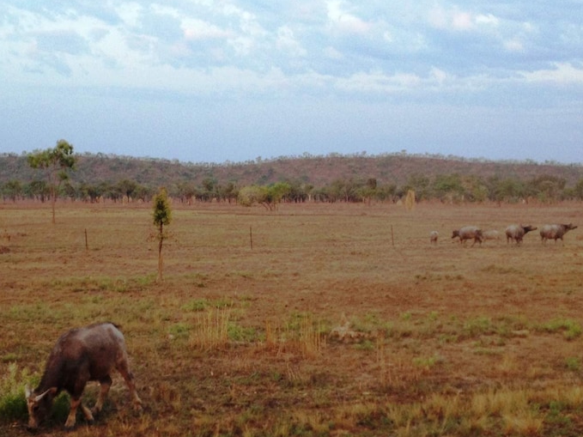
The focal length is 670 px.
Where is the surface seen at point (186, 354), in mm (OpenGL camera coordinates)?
(-2178, -2822, -13816)

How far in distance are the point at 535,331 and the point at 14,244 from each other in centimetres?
3089

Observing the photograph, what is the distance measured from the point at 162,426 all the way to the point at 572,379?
7.28 m

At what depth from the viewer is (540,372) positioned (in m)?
12.4

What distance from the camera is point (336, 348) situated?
14350 millimetres

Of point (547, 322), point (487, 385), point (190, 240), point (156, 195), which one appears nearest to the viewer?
point (487, 385)

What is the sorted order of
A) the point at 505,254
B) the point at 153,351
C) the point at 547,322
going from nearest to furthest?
the point at 153,351 → the point at 547,322 → the point at 505,254

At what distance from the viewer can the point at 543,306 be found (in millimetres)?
19258

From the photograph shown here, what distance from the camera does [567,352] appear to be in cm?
1390

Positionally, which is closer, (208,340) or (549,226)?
(208,340)

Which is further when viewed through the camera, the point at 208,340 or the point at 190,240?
the point at 190,240

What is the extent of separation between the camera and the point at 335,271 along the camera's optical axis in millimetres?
26920

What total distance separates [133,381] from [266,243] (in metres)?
29.4

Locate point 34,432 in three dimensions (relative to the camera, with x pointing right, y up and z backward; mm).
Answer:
(-3645, -3036, -9405)

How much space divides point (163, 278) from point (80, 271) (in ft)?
14.7

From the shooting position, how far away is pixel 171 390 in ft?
36.8

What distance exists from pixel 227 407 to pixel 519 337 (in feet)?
26.3

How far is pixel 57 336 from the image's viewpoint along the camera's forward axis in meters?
15.4

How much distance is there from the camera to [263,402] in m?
10.8

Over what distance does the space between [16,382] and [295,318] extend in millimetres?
7641

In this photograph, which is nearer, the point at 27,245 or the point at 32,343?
the point at 32,343

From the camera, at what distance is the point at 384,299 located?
20.5m

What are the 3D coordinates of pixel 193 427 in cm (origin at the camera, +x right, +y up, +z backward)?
(-140, -300, -950)
